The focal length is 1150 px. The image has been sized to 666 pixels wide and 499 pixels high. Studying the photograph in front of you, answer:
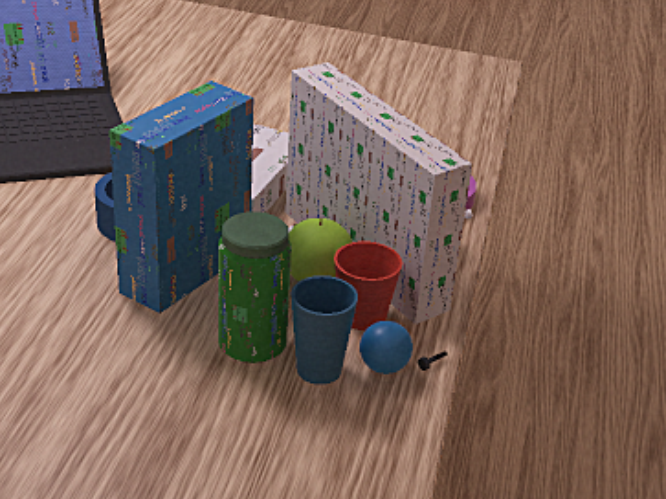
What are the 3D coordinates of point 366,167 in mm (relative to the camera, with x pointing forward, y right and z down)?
(1305, 38, -91)

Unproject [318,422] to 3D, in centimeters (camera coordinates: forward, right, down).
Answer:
(116.7, -1.4, 17.6)

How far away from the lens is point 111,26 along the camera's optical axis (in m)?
1.906

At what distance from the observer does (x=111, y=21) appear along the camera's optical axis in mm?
1923

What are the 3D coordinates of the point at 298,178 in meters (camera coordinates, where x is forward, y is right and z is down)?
(1.437, -0.041, -0.086)

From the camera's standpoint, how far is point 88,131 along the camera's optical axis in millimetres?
1598

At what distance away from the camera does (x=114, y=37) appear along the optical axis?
6.146 ft

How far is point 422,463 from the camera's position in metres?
1.126

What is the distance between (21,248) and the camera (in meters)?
1.386

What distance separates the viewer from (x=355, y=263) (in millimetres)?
1312

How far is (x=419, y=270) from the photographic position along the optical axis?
127.4cm

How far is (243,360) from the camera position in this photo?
48.47 inches
